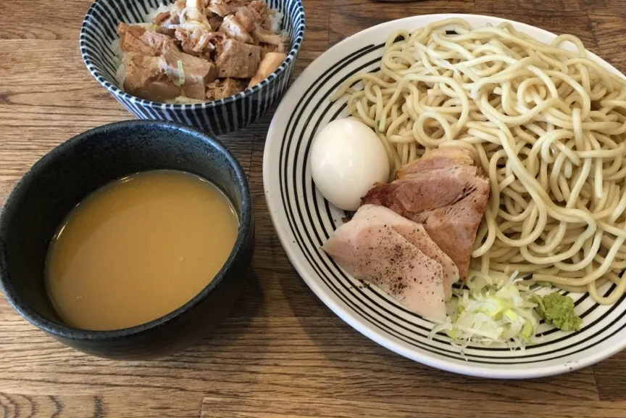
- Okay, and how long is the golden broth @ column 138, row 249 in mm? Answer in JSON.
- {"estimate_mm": 95}
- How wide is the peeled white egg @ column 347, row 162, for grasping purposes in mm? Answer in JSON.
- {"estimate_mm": 43}
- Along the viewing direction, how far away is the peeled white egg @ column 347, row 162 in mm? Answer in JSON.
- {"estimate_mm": 405}
